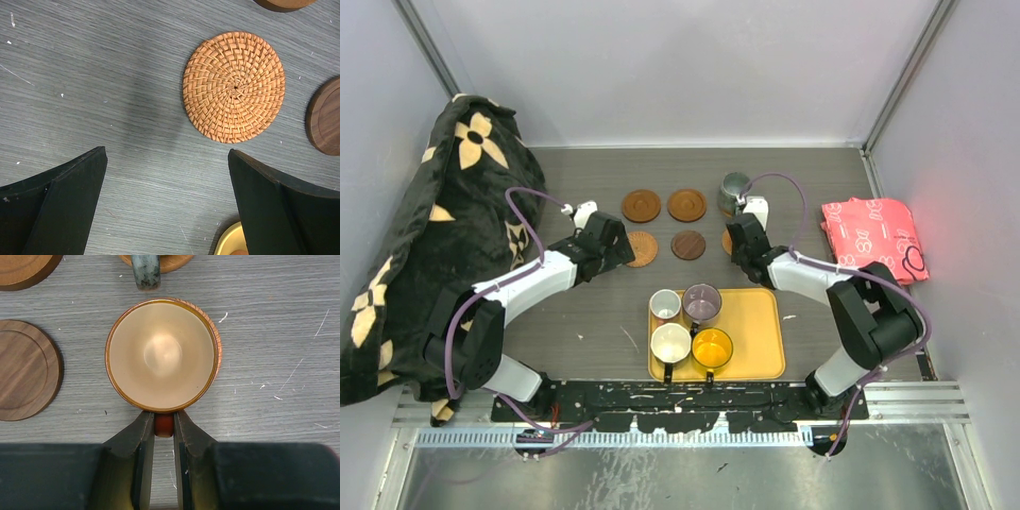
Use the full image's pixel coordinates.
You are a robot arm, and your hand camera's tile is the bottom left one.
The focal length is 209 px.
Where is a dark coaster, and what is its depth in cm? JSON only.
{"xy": [26, 369], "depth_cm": 18.2}
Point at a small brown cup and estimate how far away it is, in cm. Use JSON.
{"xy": [162, 353], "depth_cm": 12.4}
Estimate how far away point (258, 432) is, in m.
0.19
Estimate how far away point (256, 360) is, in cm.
19.1
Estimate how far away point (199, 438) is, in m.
0.09
